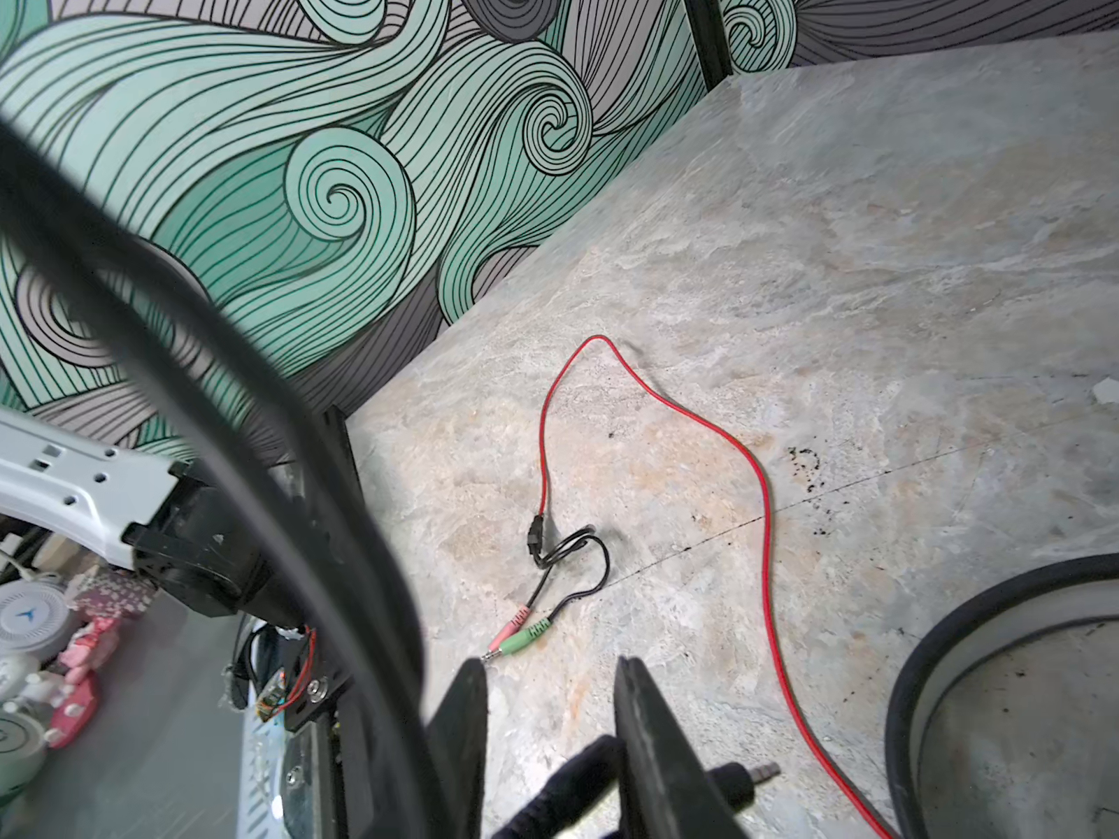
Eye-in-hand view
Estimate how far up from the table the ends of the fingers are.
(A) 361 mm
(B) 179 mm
B
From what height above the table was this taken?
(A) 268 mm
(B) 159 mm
A
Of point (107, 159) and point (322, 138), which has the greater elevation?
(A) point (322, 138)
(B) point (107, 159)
B
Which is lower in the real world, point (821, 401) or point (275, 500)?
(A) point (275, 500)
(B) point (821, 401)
B
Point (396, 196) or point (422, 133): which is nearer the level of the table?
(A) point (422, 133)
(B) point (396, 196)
B
